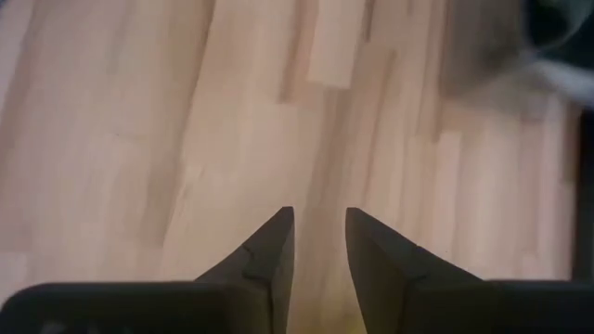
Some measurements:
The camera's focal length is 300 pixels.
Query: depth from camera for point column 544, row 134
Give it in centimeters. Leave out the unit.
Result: 31
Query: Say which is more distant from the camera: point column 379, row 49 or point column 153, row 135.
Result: point column 379, row 49
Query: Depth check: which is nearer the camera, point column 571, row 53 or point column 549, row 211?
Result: point column 571, row 53
